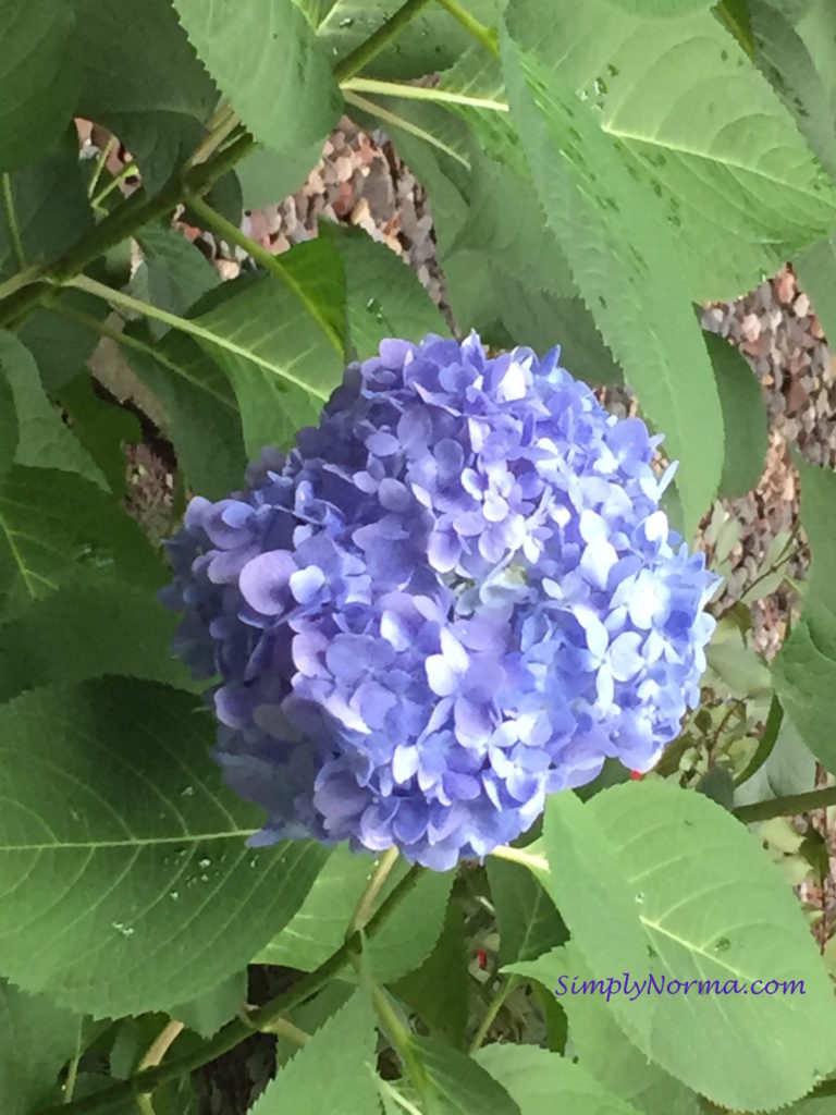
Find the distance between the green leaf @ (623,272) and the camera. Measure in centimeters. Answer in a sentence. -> The estimated depth of the green leaf @ (623,272) from the camera is 50.7 cm.
